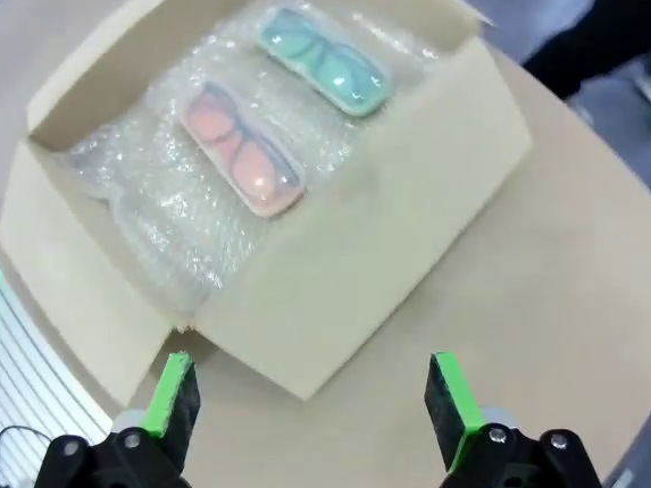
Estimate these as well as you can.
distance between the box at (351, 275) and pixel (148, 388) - 23.7 centimetres
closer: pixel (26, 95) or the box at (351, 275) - The box at (351, 275)
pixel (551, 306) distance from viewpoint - 36.9 centimetres
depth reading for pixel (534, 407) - 35.1 centimetres
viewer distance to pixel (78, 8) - 45.6 centimetres
